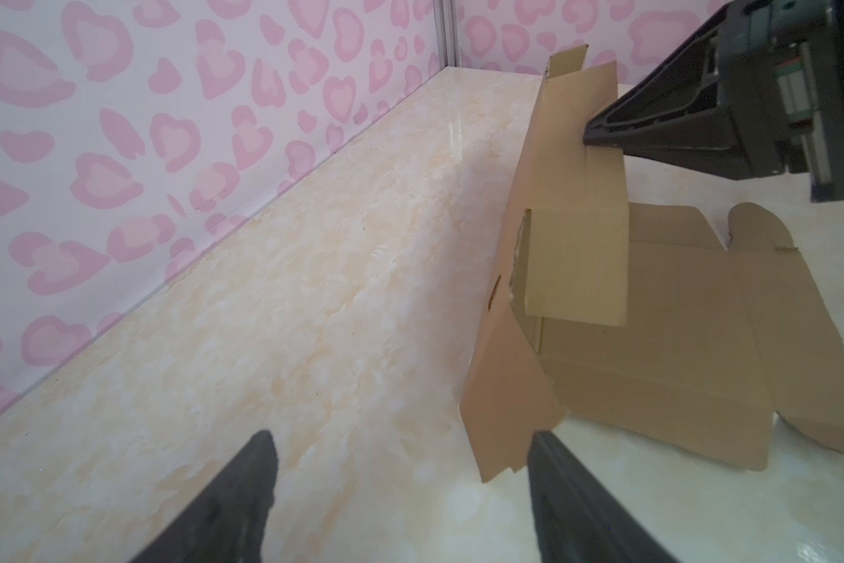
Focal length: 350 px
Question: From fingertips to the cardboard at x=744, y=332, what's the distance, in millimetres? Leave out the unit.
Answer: 305

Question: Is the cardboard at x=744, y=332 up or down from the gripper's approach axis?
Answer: down

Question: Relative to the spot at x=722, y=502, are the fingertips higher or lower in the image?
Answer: higher

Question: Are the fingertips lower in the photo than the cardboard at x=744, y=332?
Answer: yes

